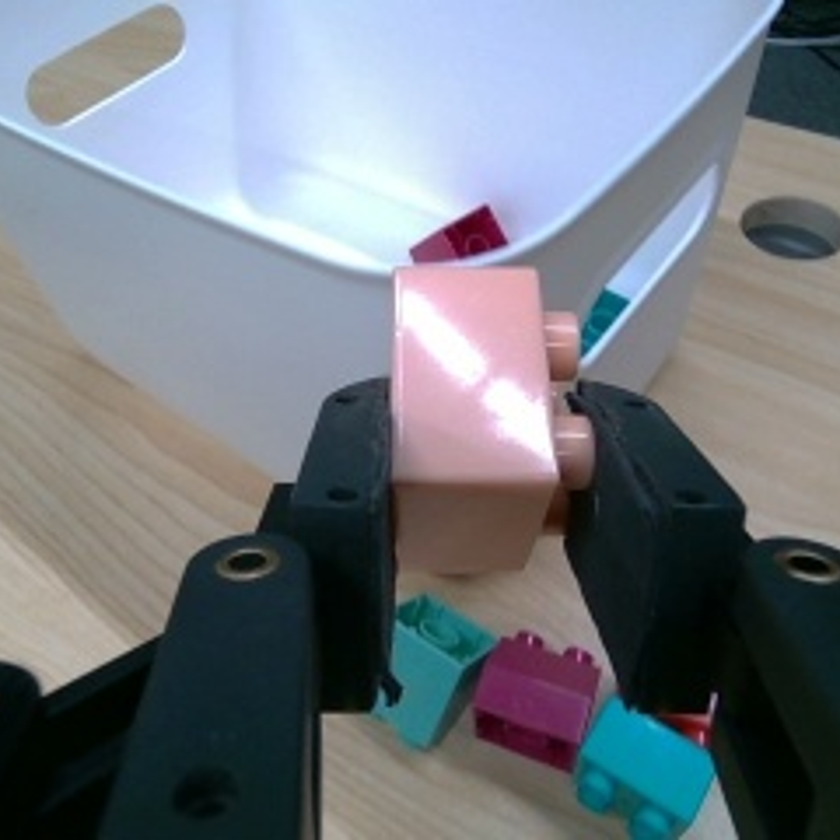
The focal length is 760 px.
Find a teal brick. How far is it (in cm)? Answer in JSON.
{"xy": [432, 666], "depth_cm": 22.1}
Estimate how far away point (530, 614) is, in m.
0.258
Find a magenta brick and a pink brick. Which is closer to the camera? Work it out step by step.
Magenta brick: pixel (537, 694), depth ≈ 21.1 cm
Pink brick: pixel (474, 411), depth ≈ 9.3 cm
Comparison: 9.3 < 21.1
Closer to the camera: pink brick
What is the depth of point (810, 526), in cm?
26.8
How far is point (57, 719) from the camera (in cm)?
6.3
